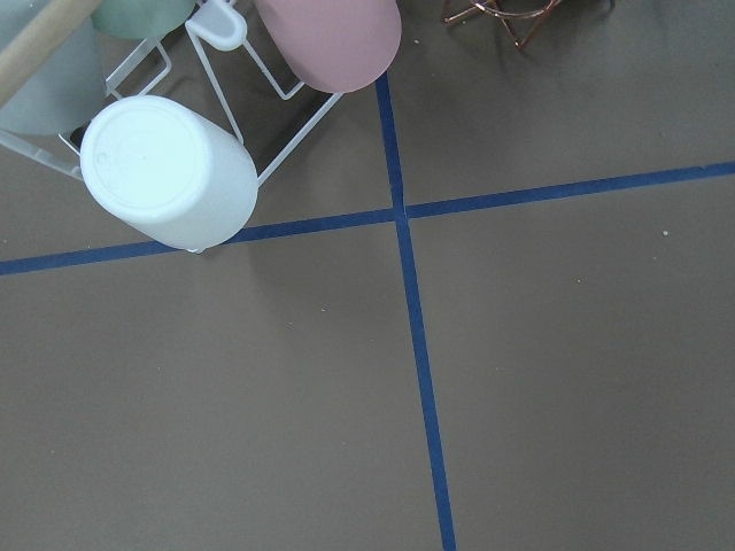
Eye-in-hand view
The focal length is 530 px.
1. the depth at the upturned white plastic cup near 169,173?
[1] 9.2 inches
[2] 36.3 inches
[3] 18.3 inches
1
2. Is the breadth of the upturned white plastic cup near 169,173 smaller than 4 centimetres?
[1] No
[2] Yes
1
